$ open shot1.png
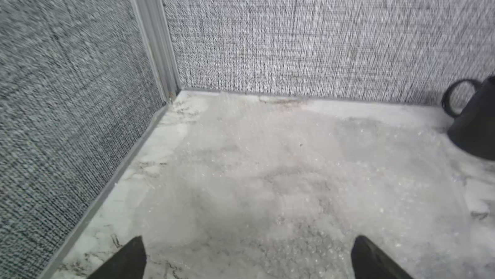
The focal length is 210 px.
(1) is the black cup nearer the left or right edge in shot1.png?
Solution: Right.
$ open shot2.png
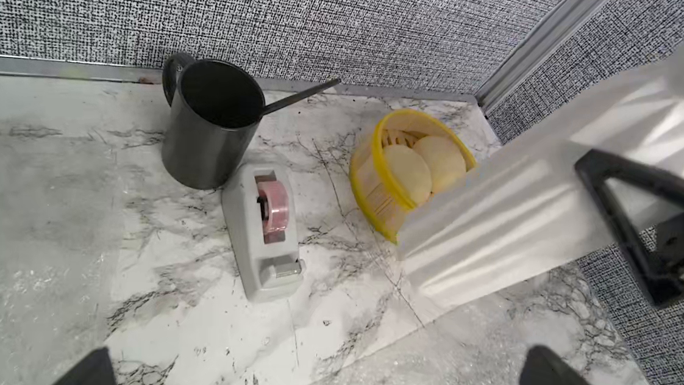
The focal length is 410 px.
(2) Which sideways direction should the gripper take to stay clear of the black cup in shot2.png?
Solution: Right.
